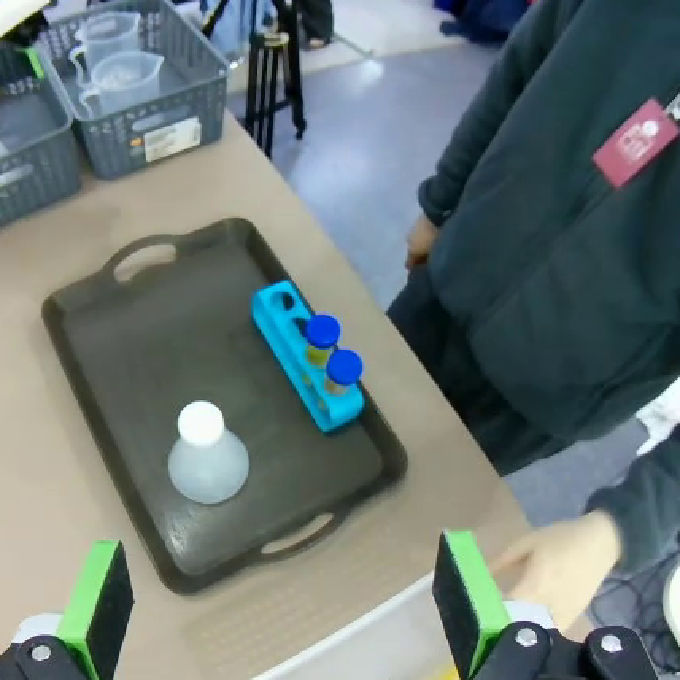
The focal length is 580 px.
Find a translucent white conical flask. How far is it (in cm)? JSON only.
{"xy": [207, 463], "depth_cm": 52.3}
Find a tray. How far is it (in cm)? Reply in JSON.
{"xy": [154, 339], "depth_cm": 67.0}
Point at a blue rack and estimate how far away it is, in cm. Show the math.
Location: (282, 315)
Endpoints: (266, 288), (347, 421)
Size in the image = √((347 - 266)² + (421 - 288)²) = 156 px
Real size ≈ 17.3 cm
Distance from the camera = focal length × real size / size in the image = 580 × 17.3 / 156 = 64.3 cm
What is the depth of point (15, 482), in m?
0.593
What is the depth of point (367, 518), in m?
0.600
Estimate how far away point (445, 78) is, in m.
2.379
